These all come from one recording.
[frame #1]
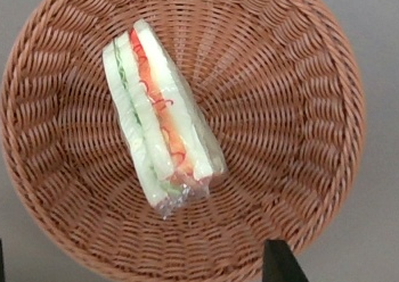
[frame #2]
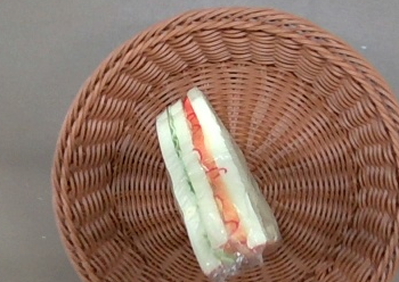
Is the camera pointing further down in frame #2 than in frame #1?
no
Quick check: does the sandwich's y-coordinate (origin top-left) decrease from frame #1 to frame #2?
no
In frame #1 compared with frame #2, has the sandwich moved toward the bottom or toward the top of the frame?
toward the top
